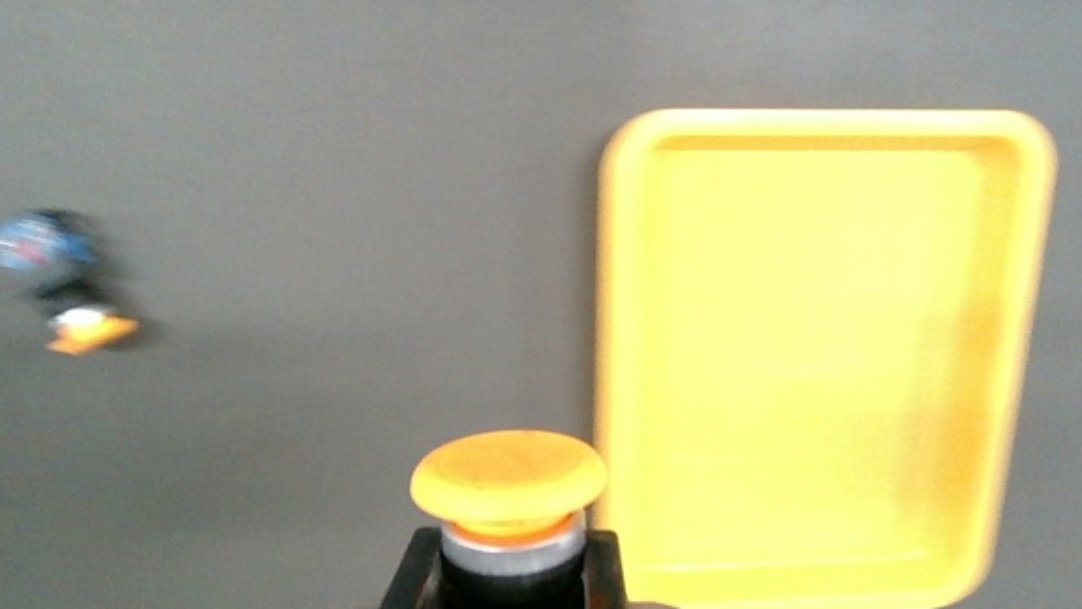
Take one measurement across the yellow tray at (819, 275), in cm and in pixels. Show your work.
Actual size ≈ 26.9 cm
Edge pixels: (598, 362), (1021, 369)
Size in the image = √((1021 - 598)² + (369 - 362)²) = 423 px
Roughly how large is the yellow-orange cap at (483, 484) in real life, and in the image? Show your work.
Actual size ≈ 3.7 cm
Edge pixels: (412, 484), (603, 484)
Size in the image = 603 - 412 = 191 px
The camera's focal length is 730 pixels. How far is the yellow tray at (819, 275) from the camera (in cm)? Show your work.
Depth = focal length × actual size / size in the image = 730 × 26.9 / 423 = 46.4 cm
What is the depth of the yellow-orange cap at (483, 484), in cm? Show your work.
Depth = focal length × actual size / size in the image = 730 × 3.7 / 191 = 14.1 cm
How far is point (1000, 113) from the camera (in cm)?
41.5
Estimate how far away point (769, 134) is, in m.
0.410
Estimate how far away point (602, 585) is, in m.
0.134
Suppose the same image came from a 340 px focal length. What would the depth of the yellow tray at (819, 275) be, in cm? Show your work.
Depth = focal length × actual size / size in the image = 340 × 26.9 / 423 = 21.6 cm
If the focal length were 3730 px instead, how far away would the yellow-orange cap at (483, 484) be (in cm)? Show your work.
Depth = focal length × actual size / size in the image = 3730 × 3.7 / 191 = 72.3 cm
